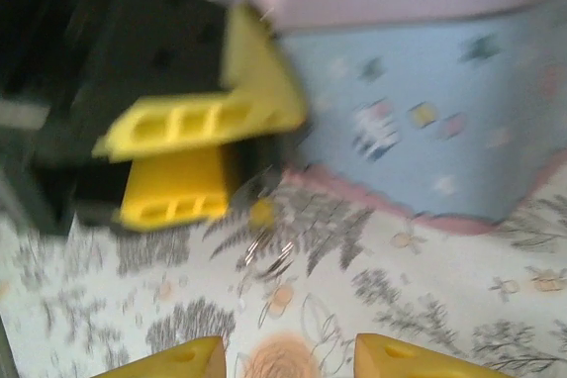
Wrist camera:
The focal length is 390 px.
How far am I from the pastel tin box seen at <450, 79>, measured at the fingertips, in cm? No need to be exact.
8 cm
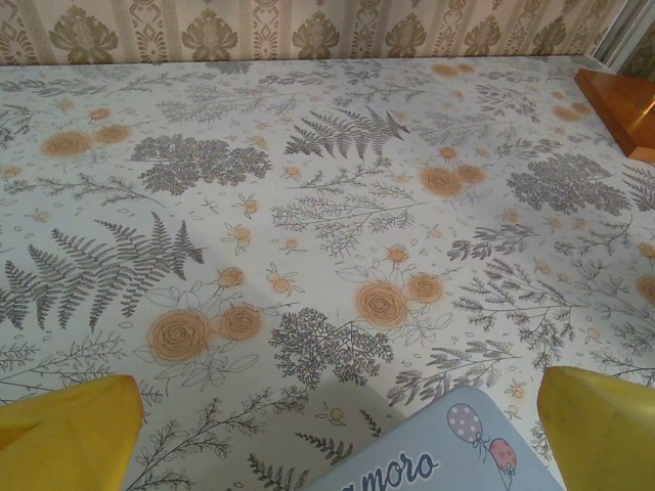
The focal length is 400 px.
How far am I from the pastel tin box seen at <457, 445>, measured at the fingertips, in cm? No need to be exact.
11 cm
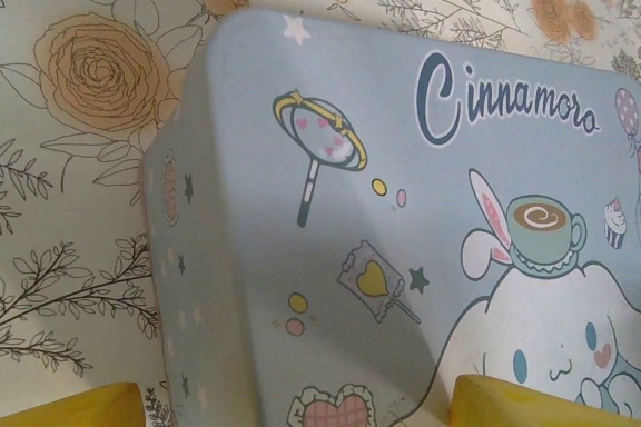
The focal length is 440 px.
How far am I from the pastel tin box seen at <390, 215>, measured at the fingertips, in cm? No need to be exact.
4 cm
